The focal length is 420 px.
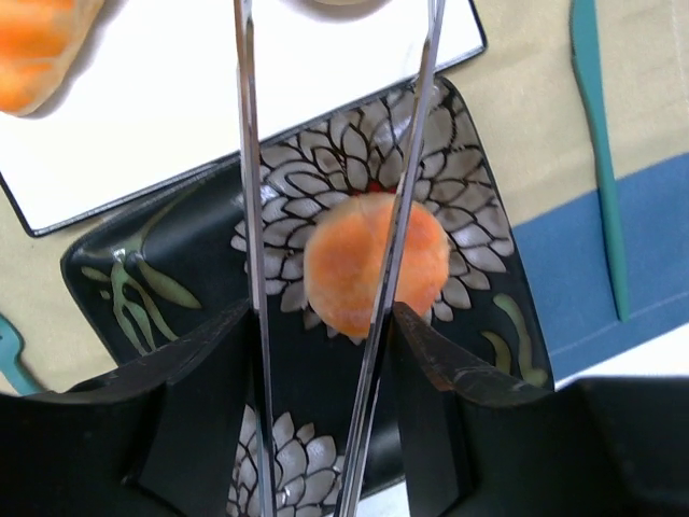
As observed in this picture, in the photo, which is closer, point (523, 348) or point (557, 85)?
point (557, 85)

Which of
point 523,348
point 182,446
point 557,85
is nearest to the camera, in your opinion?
point 182,446

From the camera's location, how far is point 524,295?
21.6cm

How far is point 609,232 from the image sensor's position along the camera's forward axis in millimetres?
232

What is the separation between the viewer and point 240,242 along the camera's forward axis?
0.669 feet

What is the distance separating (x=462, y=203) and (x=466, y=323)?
2.64 inches

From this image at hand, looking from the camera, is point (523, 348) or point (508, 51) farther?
point (523, 348)

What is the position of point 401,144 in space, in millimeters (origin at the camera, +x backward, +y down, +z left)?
(-195, -54, -30)

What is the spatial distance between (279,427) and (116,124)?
0.172 metres

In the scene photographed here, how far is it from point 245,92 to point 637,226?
0.222 metres

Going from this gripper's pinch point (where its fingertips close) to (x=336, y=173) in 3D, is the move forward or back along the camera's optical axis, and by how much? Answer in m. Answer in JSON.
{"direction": "forward", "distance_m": 0.048}

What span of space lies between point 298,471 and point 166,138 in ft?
0.616

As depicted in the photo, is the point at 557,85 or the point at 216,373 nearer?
the point at 216,373

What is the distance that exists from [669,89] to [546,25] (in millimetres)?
78

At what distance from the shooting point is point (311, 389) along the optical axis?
0.232 m

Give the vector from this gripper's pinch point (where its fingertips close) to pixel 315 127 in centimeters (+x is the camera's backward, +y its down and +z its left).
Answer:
(-3.2, -7.5, 0.3)

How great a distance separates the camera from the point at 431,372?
0.274 feet

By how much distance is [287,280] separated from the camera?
8.41 inches

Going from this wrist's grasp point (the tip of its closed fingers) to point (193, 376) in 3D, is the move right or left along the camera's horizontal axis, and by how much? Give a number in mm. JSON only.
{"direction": "left", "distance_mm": 23}

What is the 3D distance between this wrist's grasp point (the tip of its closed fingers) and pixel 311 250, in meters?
0.042

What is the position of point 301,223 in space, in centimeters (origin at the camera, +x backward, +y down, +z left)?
(-20.6, -1.9, 1.7)

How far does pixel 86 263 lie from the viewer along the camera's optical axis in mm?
182

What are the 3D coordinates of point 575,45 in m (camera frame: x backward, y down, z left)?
(-0.199, -0.103, -0.114)

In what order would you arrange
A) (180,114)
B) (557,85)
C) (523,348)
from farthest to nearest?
(523,348) > (557,85) > (180,114)

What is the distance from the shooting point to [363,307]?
0.183 meters

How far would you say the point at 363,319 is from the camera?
186mm

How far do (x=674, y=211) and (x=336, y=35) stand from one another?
8.25 inches
